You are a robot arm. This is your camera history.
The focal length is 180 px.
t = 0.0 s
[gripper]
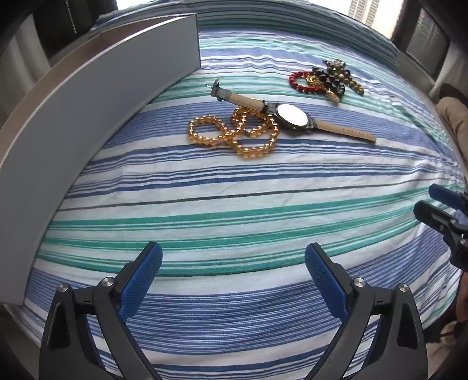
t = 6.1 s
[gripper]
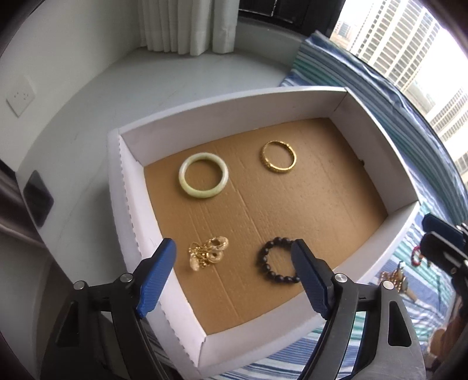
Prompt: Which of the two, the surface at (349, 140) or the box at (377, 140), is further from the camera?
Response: the surface at (349, 140)

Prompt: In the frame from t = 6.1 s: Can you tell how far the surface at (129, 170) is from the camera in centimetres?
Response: roughly 18.9 cm

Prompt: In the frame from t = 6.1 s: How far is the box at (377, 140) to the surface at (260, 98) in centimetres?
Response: roughly 25.7 cm

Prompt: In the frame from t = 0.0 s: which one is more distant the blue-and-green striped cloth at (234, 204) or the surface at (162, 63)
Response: the surface at (162, 63)

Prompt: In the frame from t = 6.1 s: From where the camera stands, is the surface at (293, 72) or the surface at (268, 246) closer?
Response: the surface at (268, 246)

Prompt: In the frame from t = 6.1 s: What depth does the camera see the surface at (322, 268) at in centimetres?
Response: roughly 7.8 cm

